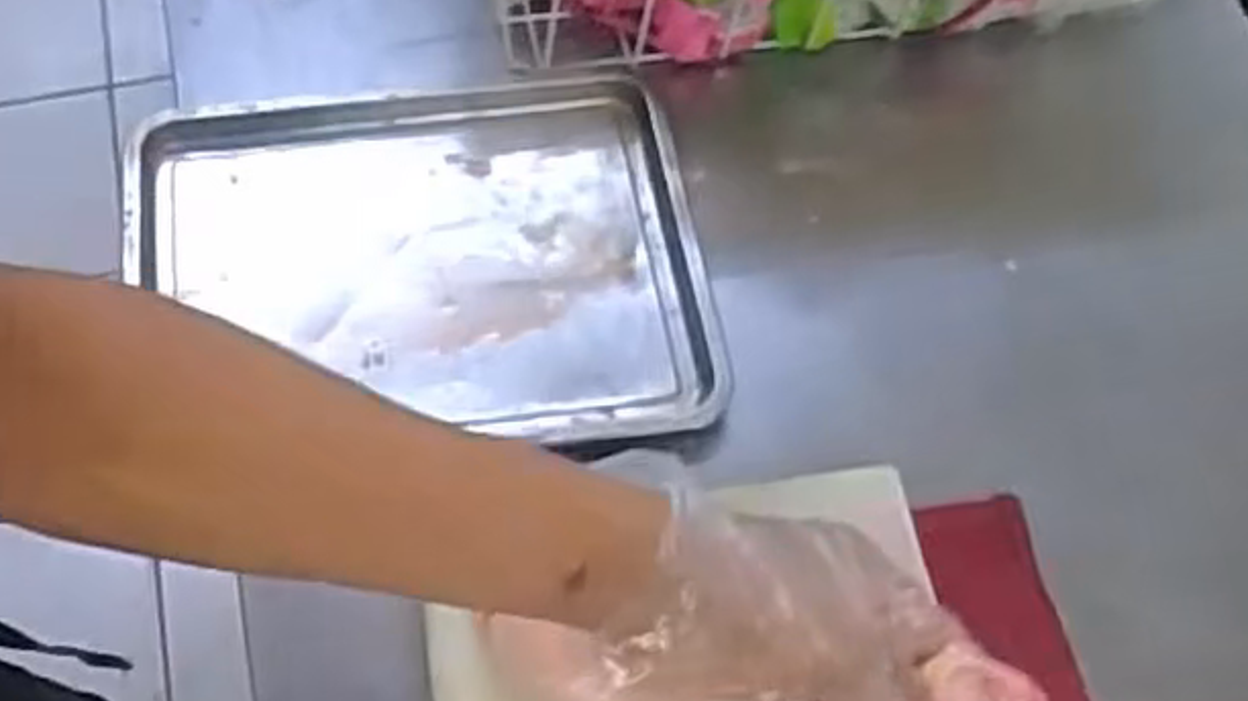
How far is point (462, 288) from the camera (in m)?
0.763
